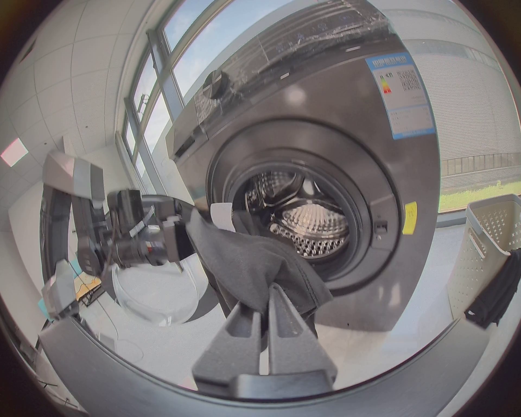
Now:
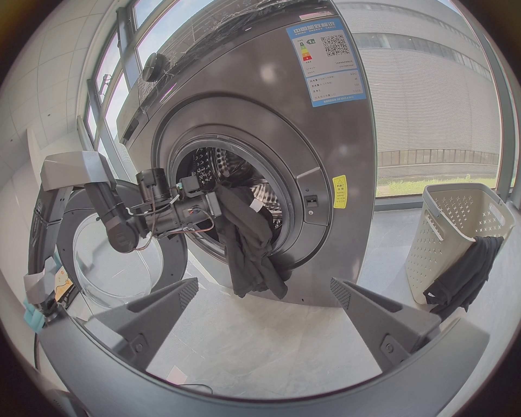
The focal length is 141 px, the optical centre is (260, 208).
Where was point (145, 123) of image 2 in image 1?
[203, 142]
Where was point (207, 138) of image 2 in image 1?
[279, 161]
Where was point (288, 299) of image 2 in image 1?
[330, 323]
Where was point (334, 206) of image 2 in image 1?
[403, 232]
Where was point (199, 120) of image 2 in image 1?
[270, 143]
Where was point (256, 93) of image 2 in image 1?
[338, 121]
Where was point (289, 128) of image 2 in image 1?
[369, 157]
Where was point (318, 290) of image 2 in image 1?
[367, 314]
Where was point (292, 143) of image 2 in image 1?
[370, 171]
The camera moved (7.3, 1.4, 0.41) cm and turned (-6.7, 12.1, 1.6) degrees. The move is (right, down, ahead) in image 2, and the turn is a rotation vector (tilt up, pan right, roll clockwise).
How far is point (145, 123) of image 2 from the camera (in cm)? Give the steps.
Match in image 1: (203, 142)
Lens distortion: too large to triangulate
Depth by eye ≈ 23.9 cm
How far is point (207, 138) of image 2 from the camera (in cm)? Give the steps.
Match in image 1: (279, 161)
Lens distortion: too large to triangulate
Depth by eye ≈ 22.5 cm
